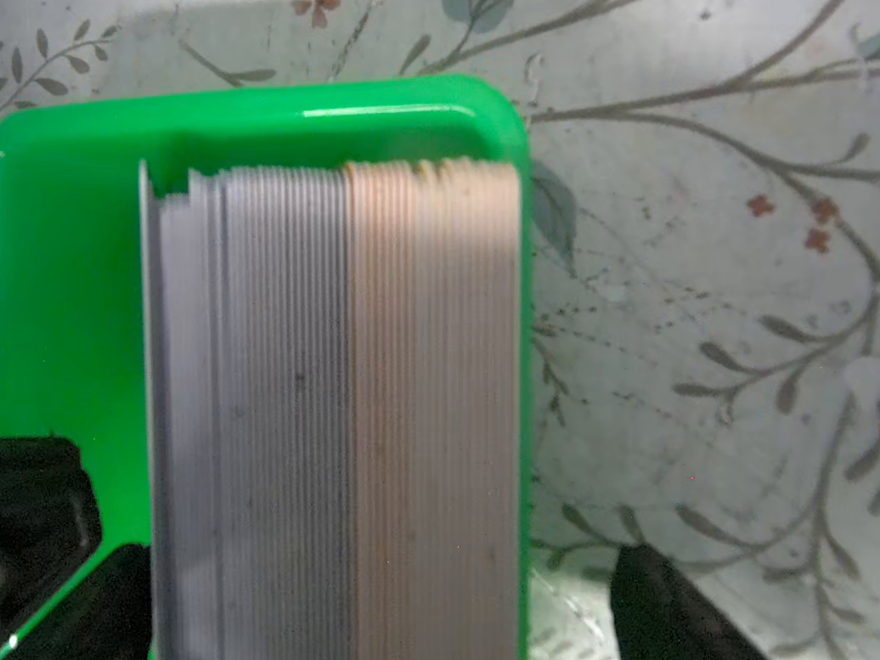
Prompt: In an unaltered print of this photo, which half, left or right, should you tell a friend to check for the part of the small green plastic tray at (61, 282)?
A. right
B. left
Response: B. left

Prompt: To put the small green plastic tray at (61, 282) at the image centre by sliding the object itself, should it move right or left?
A. right
B. left
Response: A. right

